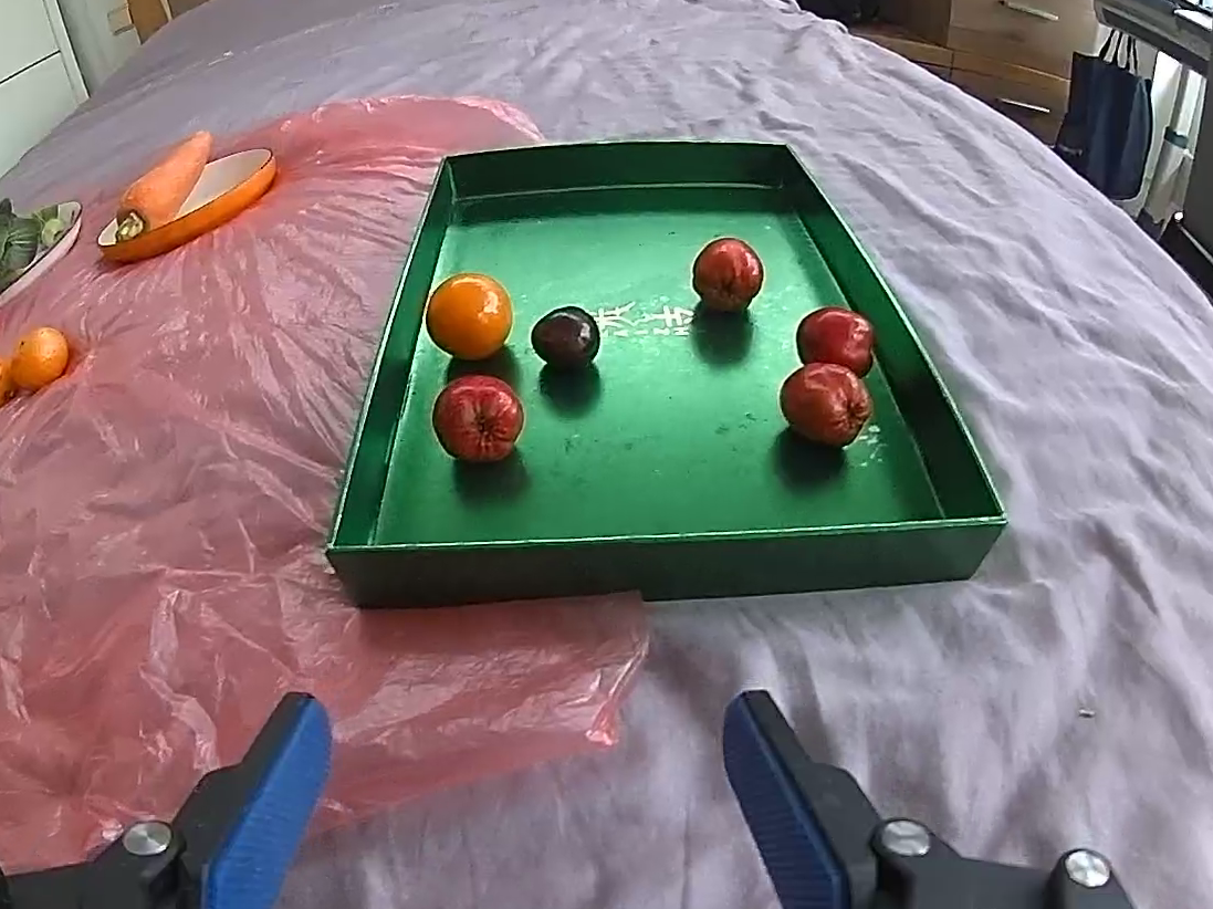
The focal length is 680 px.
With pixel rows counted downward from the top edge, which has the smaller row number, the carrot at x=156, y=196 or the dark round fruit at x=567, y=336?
The carrot

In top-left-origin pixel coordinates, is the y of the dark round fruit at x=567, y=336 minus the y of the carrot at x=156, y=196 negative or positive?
Positive

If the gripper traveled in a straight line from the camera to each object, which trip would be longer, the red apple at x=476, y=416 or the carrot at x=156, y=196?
The carrot

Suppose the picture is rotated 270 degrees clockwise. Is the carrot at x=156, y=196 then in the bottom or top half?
Bottom

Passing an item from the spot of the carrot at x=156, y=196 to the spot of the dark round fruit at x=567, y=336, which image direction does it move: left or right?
Right

